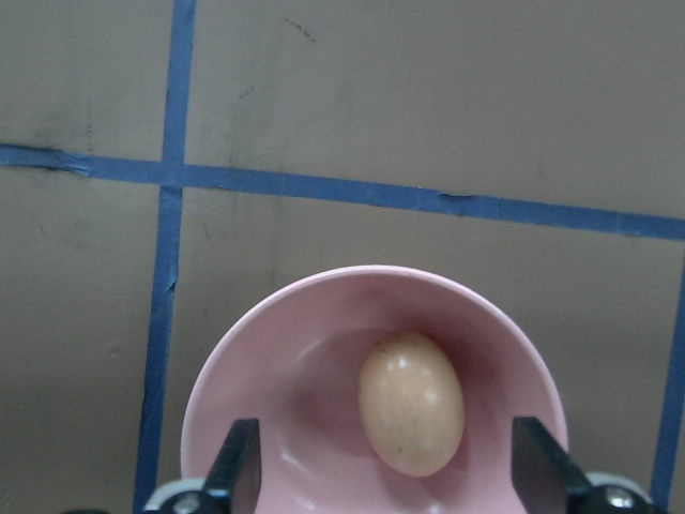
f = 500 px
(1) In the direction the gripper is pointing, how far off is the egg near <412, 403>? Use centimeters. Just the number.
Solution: 3.1
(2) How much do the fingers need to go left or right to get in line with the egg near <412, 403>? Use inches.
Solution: 0.5 right
